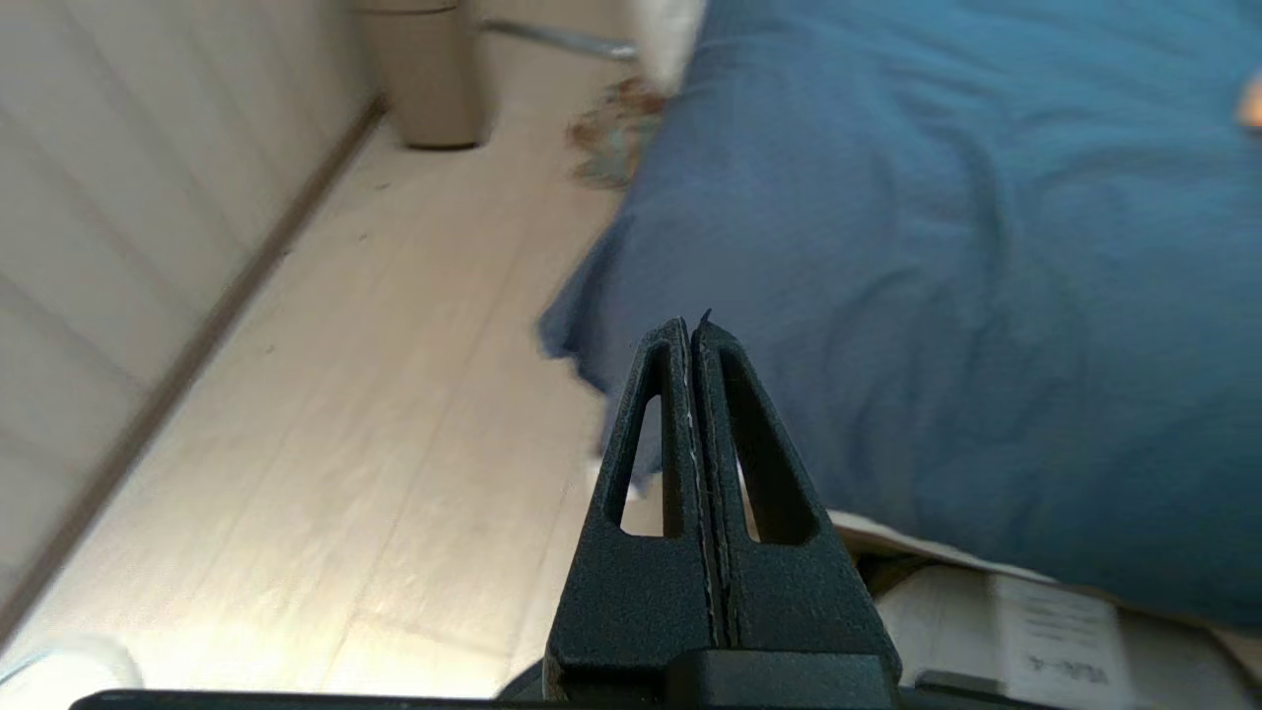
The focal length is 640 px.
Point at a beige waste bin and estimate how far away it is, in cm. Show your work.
Position in the image: (423, 73)
Edge pixels: (380, 81), (482, 57)
Span in the image = sqrt((482 - 380)**2 + (81 - 57)**2) = 105 px
True span ~ 15.3 cm
Depth = focal length * true span / span in the image = 640 * 15.3 / 105 = 93.3 cm
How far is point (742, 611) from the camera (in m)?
0.072
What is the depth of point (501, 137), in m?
1.036
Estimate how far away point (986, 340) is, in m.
0.330
